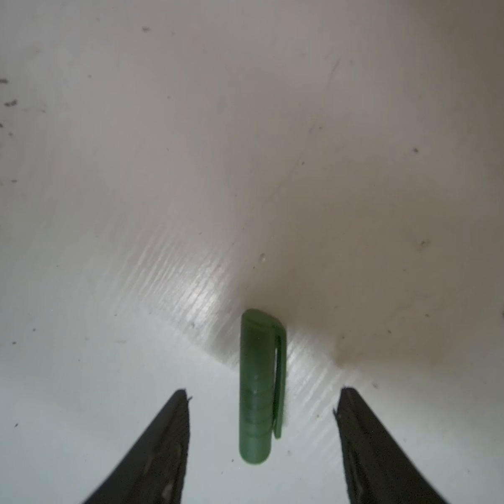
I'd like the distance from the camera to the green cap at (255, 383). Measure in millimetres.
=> 104 millimetres
